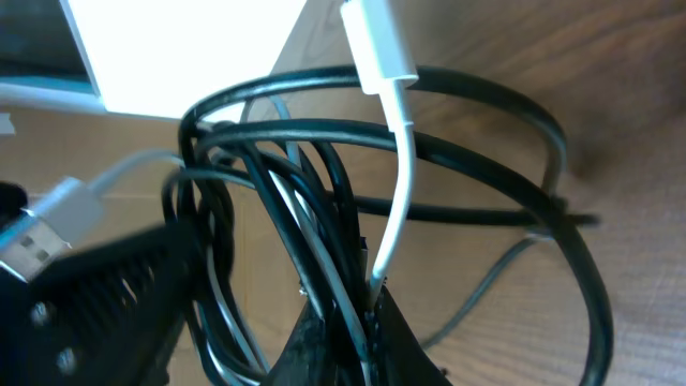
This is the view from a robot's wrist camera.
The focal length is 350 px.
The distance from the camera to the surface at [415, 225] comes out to 0.303 m.
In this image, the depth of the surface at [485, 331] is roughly 0.234 m.
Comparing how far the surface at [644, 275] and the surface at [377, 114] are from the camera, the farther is the surface at [377, 114].
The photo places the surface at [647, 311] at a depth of 0.154 m.
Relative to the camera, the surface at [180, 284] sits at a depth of 0.139 m.
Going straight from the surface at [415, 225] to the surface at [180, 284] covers 0.209 m.
